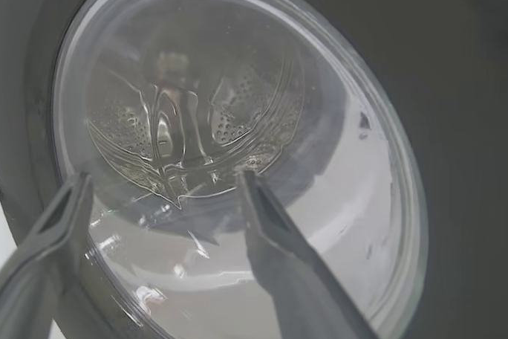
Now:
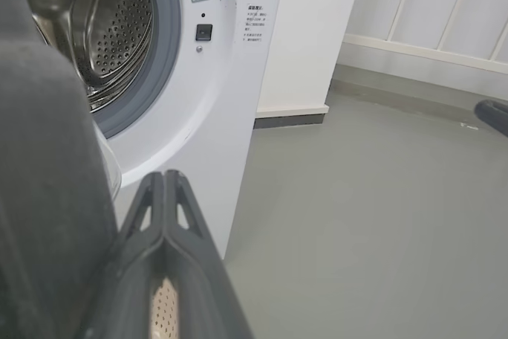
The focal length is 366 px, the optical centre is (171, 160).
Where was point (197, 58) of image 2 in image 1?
[361, 144]
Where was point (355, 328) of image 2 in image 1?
out of view
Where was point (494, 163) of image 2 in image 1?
out of view
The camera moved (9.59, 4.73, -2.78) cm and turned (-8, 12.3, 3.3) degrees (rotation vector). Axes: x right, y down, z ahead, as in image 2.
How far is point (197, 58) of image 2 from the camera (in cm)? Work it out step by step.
Same point in image 1: (361, 144)
Lens distortion: small
Without the rotation = (361, 144) rotated by (8, -12.3, -3.3) degrees = (270, 87)
Parallax in x = 270 - 197 = 73 px
Pixels from centre = 270 - 171 = 99 px
Depth = (focal length · move right - pixels from centre · move ahead) / parallax = (366 · 9.59 - 99 · (-2.78)) / 73 = (3509.94 - (-275.22)) / 73 = 3785.16 / 73 = 51.9 cm
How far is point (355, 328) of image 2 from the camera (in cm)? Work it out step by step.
Same point in image 1: out of view, so can't triangulate
Estimated depth ≈ 65.9 cm
